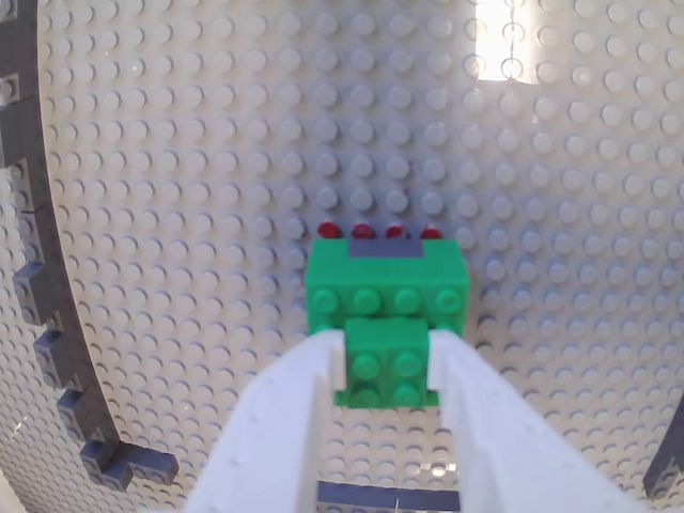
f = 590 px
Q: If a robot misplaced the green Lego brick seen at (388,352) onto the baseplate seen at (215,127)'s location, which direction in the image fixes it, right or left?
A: right
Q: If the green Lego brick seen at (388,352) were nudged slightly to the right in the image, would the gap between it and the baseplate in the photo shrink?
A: no
